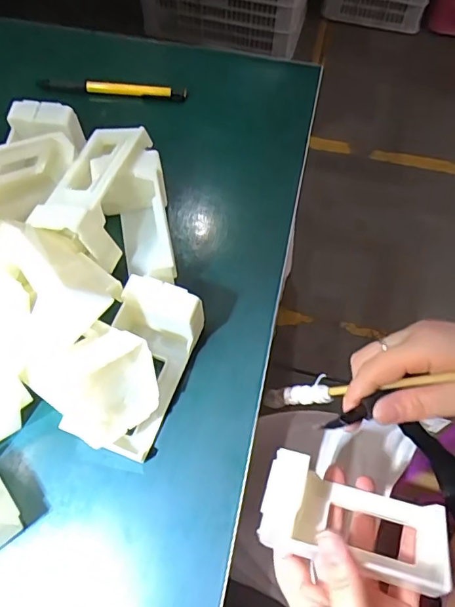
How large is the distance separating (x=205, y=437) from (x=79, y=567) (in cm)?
10.8

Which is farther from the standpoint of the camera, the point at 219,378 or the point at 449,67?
the point at 449,67

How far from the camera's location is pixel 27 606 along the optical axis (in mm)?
284

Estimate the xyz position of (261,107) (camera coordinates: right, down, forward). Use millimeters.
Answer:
(31, -182, 449)

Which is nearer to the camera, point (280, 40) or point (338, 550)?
point (338, 550)

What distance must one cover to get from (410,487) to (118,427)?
240mm

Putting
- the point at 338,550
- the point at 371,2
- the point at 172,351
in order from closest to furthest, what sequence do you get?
the point at 338,550 → the point at 172,351 → the point at 371,2

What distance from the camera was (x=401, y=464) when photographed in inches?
17.22

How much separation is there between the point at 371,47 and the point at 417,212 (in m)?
0.646

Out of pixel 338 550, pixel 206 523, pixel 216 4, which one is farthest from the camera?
pixel 216 4

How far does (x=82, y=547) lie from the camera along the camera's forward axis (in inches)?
11.75

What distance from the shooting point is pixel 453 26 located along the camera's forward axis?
5.515 feet

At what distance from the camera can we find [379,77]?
5.561ft

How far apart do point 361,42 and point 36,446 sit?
1.724 m

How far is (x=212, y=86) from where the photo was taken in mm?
449

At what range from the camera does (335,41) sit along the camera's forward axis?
1581 mm

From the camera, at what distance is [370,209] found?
1403 mm

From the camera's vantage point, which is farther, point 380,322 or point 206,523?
point 380,322

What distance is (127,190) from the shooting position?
39.3 centimetres

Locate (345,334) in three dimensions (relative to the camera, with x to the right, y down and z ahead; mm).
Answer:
(296, 78, 1213)

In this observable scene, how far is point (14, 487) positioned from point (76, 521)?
0.047 m

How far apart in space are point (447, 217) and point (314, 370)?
0.655 meters

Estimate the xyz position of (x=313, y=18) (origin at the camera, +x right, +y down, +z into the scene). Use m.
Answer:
(0.283, -0.937, 1.592)
